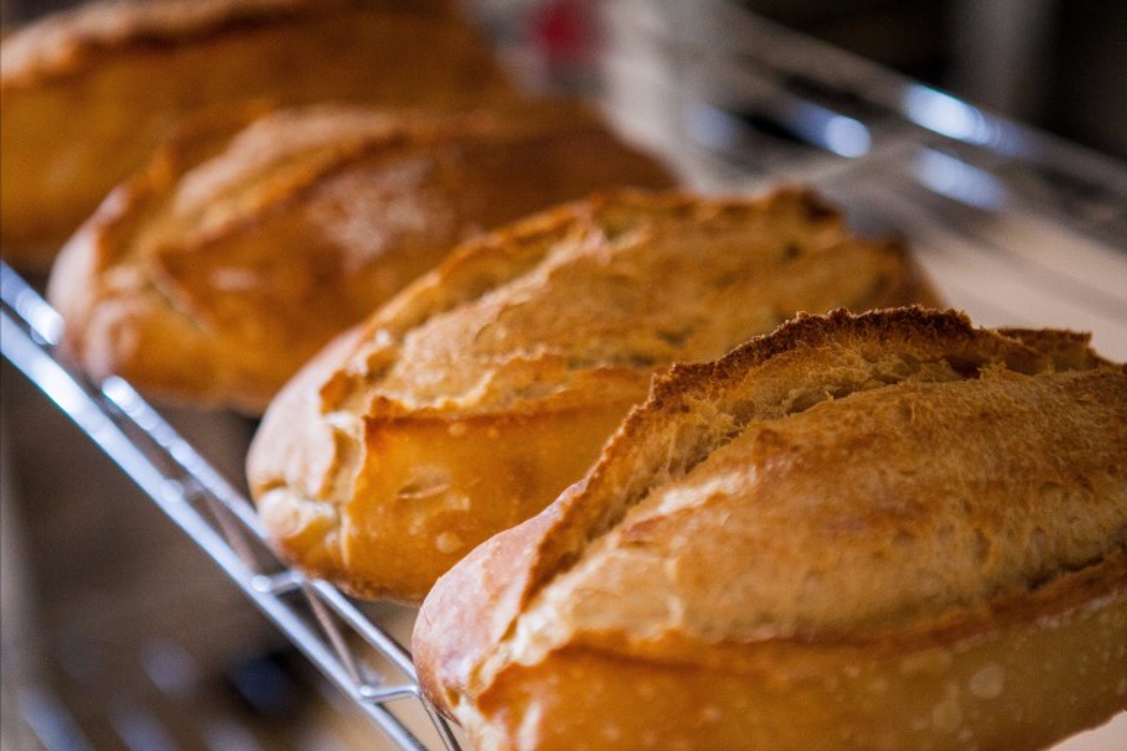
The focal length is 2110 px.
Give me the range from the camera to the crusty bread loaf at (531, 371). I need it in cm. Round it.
It's about 57 cm away.

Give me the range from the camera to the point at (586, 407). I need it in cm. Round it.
It's about 56 cm away.

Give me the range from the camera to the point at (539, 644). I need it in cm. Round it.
It's about 48 cm away.

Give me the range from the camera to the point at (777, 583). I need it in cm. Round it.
It's about 47 cm away.

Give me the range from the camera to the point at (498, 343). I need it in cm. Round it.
It's about 58 cm away.

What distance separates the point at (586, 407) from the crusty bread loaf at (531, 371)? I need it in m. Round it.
roughly 0.02 m

